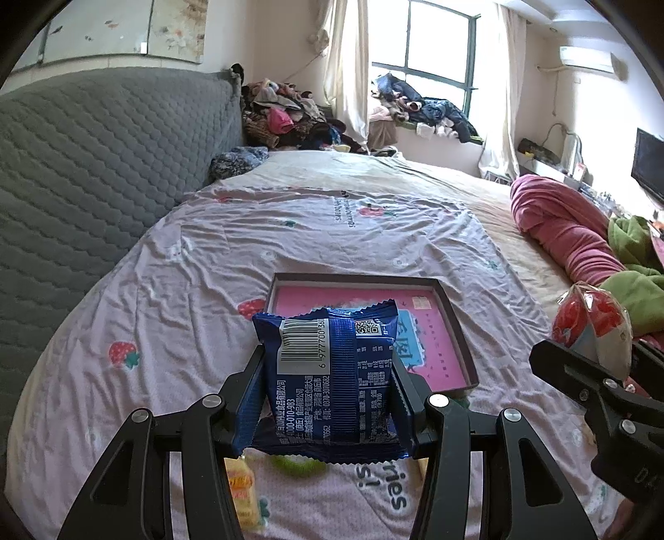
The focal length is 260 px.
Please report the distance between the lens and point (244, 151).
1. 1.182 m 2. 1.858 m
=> 1
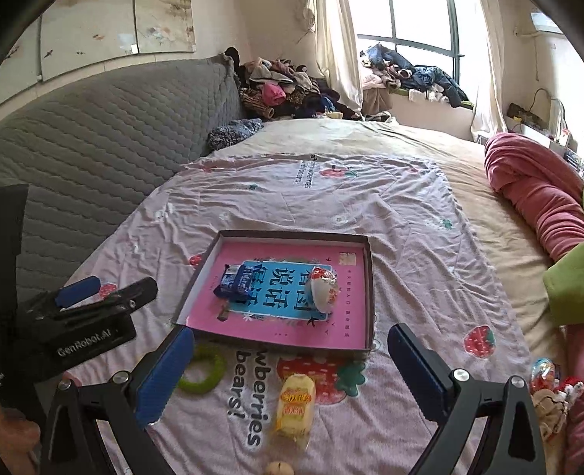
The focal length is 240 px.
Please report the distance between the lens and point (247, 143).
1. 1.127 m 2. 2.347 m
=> 1
